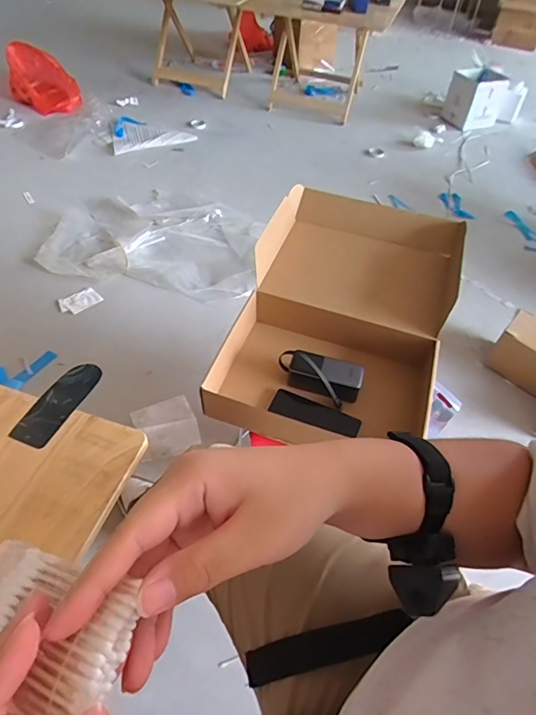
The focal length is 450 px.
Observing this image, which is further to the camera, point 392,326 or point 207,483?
point 392,326

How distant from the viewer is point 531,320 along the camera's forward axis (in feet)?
4.38

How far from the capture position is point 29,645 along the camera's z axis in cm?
18.2

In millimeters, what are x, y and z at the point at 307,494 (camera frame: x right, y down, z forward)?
(22, 78, 255)

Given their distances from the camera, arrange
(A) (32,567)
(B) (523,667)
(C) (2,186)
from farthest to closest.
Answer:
(C) (2,186)
(B) (523,667)
(A) (32,567)

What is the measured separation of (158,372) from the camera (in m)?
1.44

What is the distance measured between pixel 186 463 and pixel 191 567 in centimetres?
4.9

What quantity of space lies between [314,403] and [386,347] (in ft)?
0.62

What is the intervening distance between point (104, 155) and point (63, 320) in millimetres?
1260

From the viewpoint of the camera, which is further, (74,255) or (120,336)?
(74,255)

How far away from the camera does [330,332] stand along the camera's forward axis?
0.93 m

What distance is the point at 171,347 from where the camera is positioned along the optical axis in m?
1.52

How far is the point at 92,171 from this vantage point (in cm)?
226.0

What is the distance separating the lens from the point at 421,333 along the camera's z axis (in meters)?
0.87

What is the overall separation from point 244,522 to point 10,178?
2.61m

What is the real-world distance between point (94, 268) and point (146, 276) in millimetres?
218

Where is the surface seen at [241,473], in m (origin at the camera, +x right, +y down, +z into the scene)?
(-0.014, 0.061, 0.237)

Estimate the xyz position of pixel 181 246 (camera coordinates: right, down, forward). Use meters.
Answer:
(-0.355, -0.456, 1.853)

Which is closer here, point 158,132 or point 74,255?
point 74,255

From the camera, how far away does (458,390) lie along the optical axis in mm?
1625

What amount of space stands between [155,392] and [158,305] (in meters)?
0.37

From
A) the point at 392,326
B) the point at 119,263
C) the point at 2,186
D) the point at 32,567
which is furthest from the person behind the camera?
the point at 2,186

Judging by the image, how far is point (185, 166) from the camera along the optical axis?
7.534 ft
